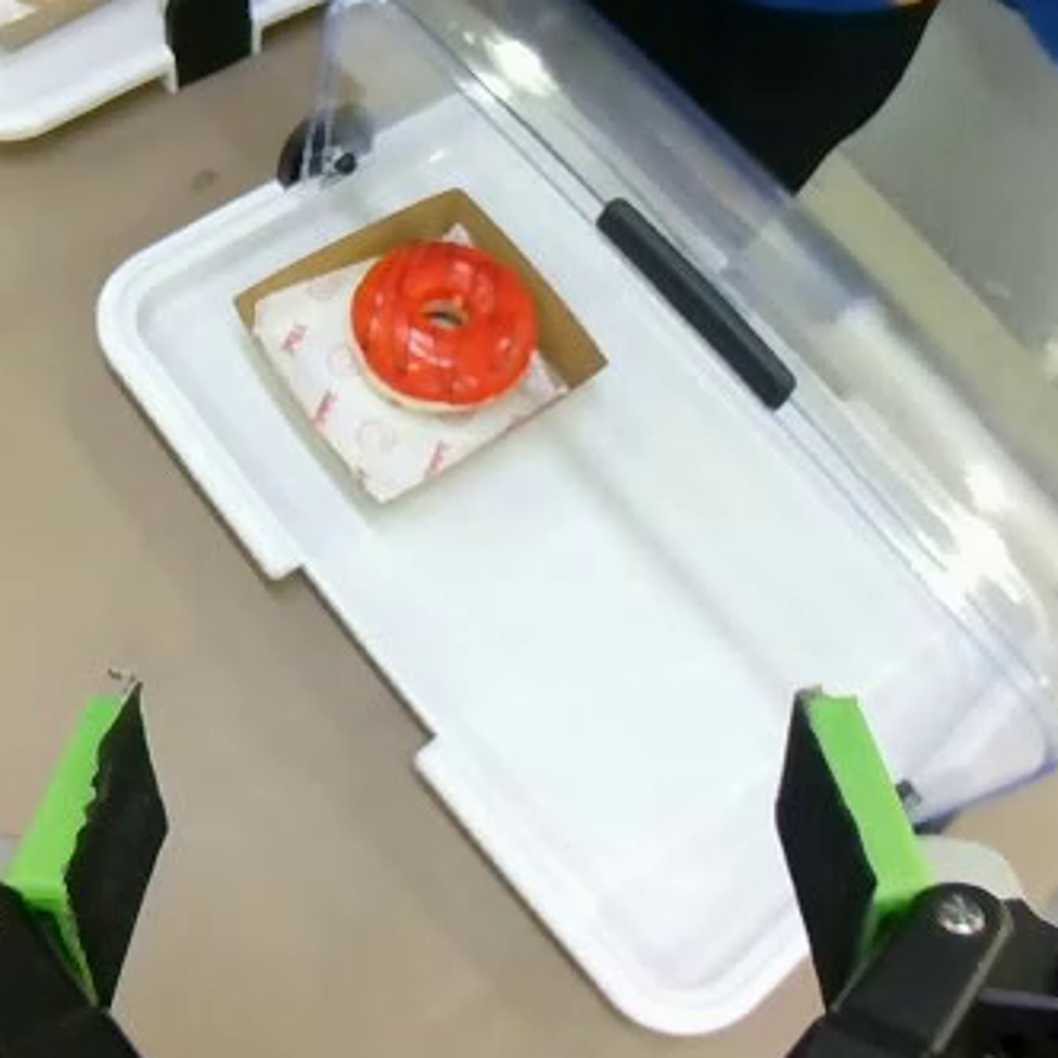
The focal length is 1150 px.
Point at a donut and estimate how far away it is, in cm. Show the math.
Position in the image: (438, 313)
Opposite edges: (352, 326), (536, 326)
Apparent size = 536 - 352 = 184 px
Physical size ≈ 9.1 cm
Depth = focal length · physical size / apparent size = 1150 · 9.1 / 184 = 56.9 cm
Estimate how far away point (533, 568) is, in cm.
53.9
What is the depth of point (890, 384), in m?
0.407
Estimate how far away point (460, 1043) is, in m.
0.441
